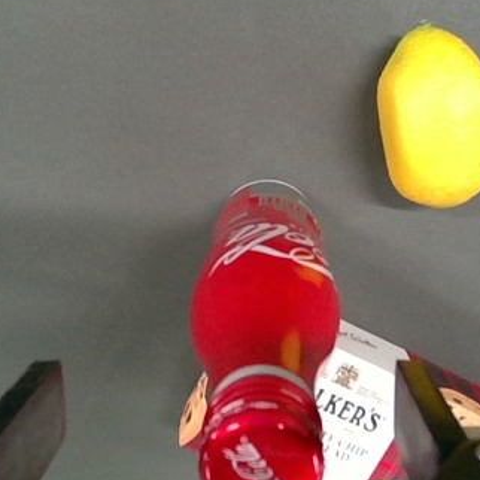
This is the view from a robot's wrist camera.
Operator: Give the distance from the end effector fingertips to the bottle.
Robot: about 2.0 cm
Operator: Q: Based on the wrist camera image, which vertical direction must the end effector shift to point directly at the box at (365,476)?
Robot: down
Operator: How far is it, along the gripper's heading, from the fingertips to the box at (365,476)?
Robot: about 11.8 cm
